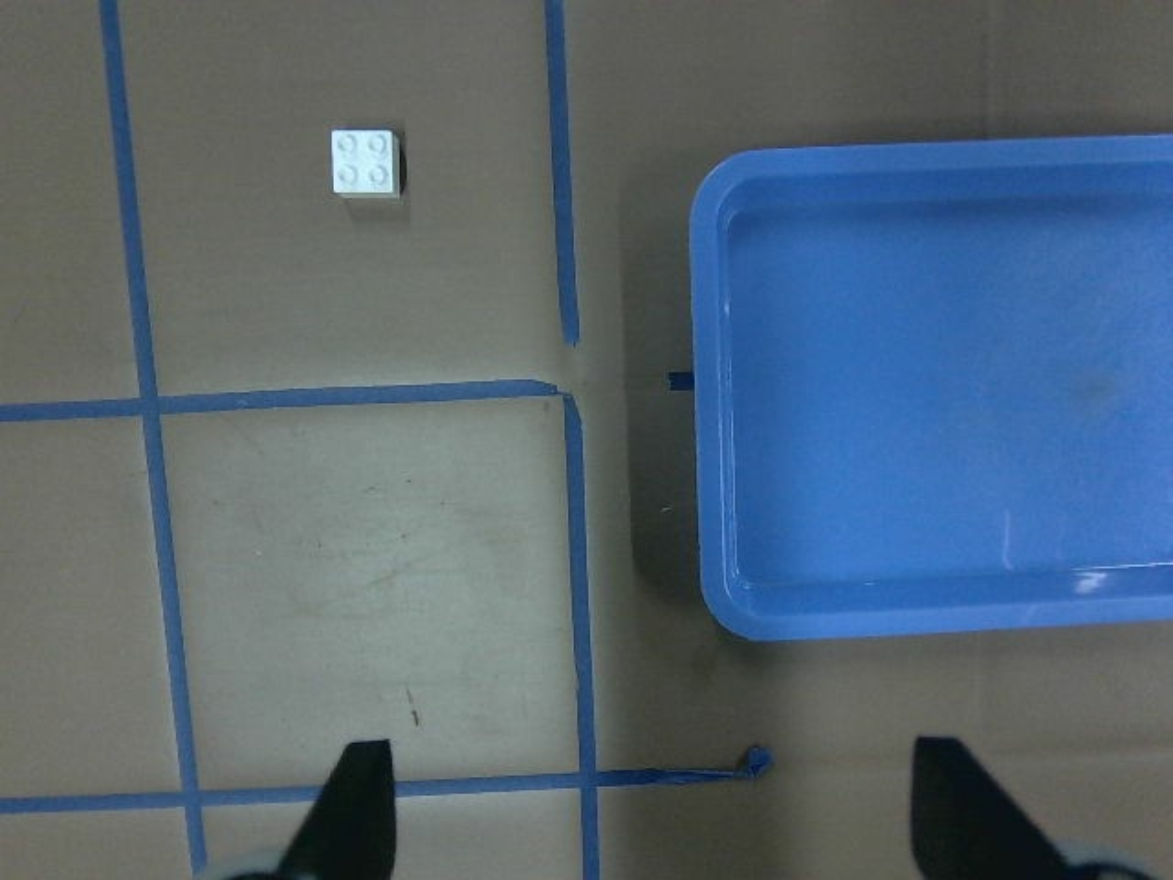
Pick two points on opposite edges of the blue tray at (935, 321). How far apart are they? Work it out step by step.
Actual span ≈ 26.3 cm
Edge pixels: (930, 144), (944, 630)
Span in the image = √((944 − 930)² + (630 − 144)²) = 486 px
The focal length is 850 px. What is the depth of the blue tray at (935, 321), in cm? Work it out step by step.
Distance from the camera = focal length × actual span ÷ span in the image = 850 × 26.3 ÷ 486 = 46.0 cm
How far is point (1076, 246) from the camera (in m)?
0.480
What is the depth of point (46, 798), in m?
0.513
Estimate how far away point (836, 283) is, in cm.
48.0
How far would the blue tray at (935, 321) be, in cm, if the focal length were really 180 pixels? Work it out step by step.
Distance from the camera = focal length × actual span ÷ span in the image = 180 × 26.3 ÷ 486 = 9.7 cm
